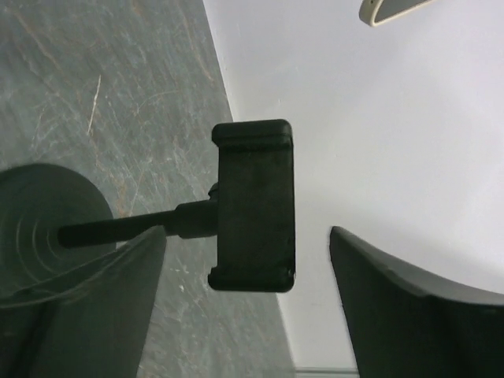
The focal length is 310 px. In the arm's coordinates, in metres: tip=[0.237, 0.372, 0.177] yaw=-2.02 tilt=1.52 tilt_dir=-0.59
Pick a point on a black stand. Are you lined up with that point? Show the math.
Black stand: at (253, 198)
Where the gripper would land if lowered vertically: (246, 232)
Gap right in the image ≈ -0.011 m (measured parallel to the ground, though from here the point appears right of the landing spot)
Gap up in the image ≈ 0.012 m
Image right, in the arm's axes = (cos(yaw), sin(yaw)) = (cos(-2.02), sin(-2.02)) = (-0.434, -0.901)
Image up, in the arm's axes = (-sin(yaw), cos(yaw)) = (0.901, -0.434)
Move = gap right × image right + gap up × image up = -0.011 × (-0.434, -0.901) + 0.012 × (0.901, -0.434) = (0.016, 0.005) m
Target = tip + move = (0.237, 0.372) + (0.016, 0.005) = (0.253, 0.377) m
Length of the move = √(0.016² + 0.005²) = 0.017 m
Lined up (within 0.02 m)? 0.017 < 0.02, so yes
